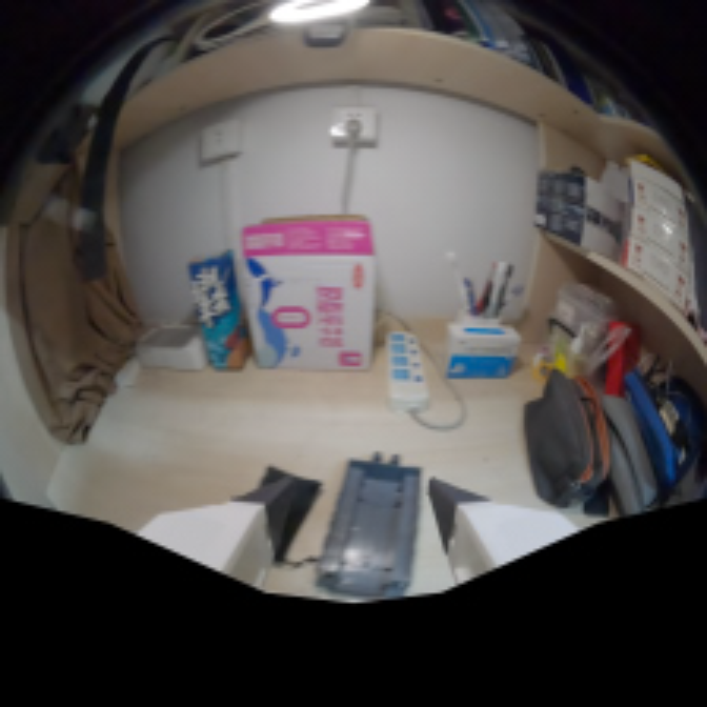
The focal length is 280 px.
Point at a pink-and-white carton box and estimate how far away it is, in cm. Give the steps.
Pixel: (307, 295)
Edges: (247, 291), (374, 291)
Span in the image = 374 − 247 = 127 px
Actual span ≈ 21.6 cm
Depth = focal length × actual span ÷ span in the image = 280 × 21.6 ÷ 127 = 47.6 cm
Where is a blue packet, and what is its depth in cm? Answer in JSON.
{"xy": [219, 310], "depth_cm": 45.4}
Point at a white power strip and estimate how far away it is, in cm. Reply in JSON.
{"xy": [408, 370], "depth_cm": 48.7}
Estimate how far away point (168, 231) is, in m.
0.533
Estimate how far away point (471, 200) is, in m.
0.512
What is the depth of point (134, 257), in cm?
55.6
